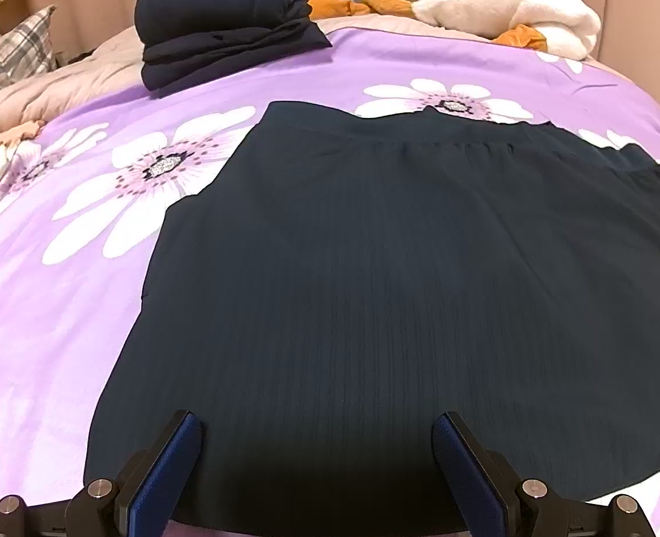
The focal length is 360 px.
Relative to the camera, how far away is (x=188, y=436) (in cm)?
9.4

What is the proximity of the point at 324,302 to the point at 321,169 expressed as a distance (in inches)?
4.37

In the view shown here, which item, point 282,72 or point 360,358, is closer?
point 360,358

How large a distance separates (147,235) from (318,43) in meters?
0.438

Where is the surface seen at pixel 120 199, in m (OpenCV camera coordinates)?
(-0.182, -0.066, 0.272)

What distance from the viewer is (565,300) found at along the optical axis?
0.145 m

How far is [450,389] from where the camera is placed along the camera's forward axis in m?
0.119

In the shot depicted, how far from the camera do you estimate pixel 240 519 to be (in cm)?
9.1

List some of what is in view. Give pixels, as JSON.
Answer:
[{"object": "bed", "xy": [3, 342]}, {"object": "white plush toy", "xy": [505, 5]}]

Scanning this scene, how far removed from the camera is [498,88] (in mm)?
469

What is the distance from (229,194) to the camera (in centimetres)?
20.4

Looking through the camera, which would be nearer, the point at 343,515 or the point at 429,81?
the point at 343,515

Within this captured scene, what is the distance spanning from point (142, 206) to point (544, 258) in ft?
0.925

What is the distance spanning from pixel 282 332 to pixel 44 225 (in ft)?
0.960

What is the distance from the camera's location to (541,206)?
0.656 feet

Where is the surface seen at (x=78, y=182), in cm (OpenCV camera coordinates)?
(-27.0, -10.5, 31.2)

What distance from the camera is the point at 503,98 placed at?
43.3cm

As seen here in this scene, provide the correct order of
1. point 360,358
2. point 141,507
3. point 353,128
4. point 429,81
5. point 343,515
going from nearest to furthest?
point 141,507
point 343,515
point 360,358
point 353,128
point 429,81
